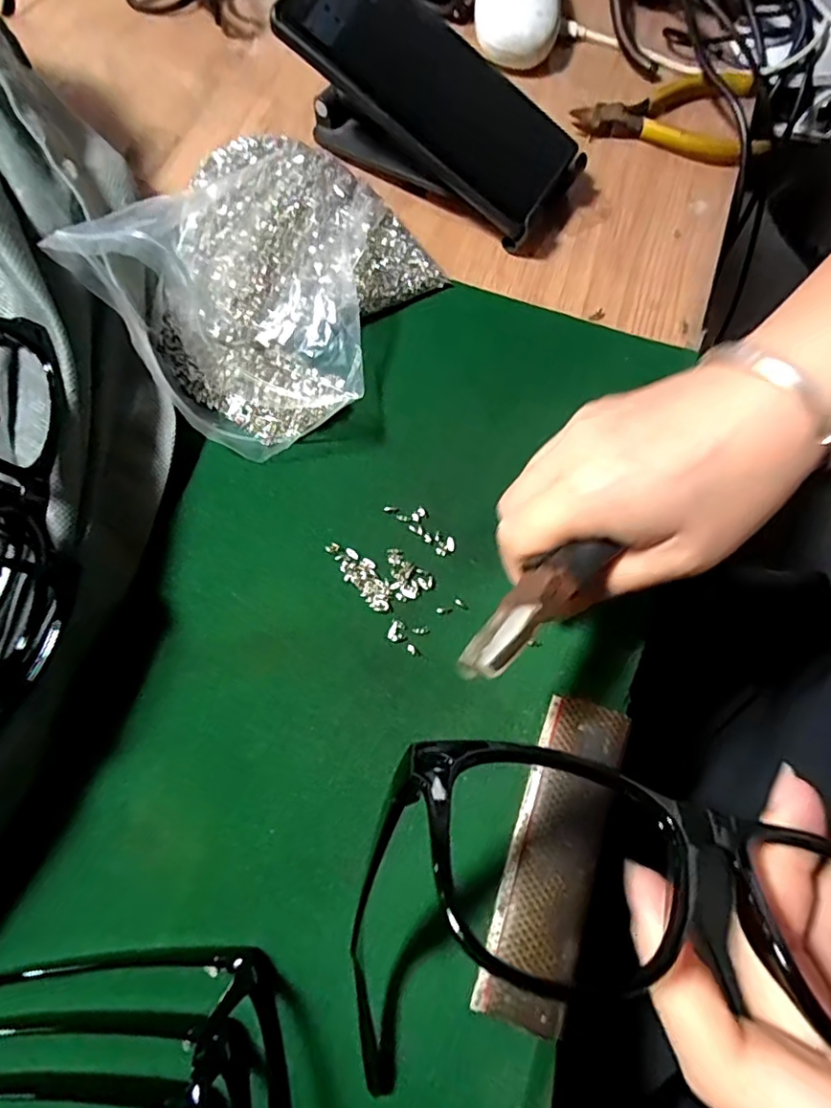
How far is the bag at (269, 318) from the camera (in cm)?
30.4
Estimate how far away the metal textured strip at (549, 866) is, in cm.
23.1
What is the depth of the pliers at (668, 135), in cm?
38.2
